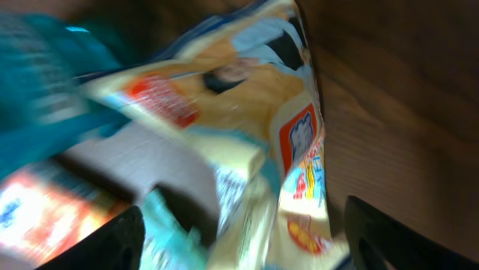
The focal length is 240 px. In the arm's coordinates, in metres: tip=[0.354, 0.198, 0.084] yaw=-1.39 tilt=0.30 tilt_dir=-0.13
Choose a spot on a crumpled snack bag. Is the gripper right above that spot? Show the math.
Crumpled snack bag: pixel (247, 112)
Going straight down, the gripper lands at: (226, 162)
Error right in the picture ~ 0.006 m
Error up in the picture ~ 0.043 m
Picture right, in the arm's axes = (cos(yaw), sin(yaw)) = (cos(-1.39), sin(-1.39)) = (0.180, -0.984)
Picture up, in the arm's axes = (-sin(yaw), cos(yaw)) = (0.984, 0.180)
Move = error right * picture right + error up * picture up = 0.006 * (0.180, -0.984) + 0.043 * (0.984, 0.180) = (0.043, 0.002) m
Goal = tip + move = (0.354, 0.198) + (0.043, 0.002) = (0.397, 0.200) m
Distance to move = sqrt(0.043**2 + 0.002**2) = 0.043 m
Lined up (within 0.02 m)? 0.043 >= 0.02, so no
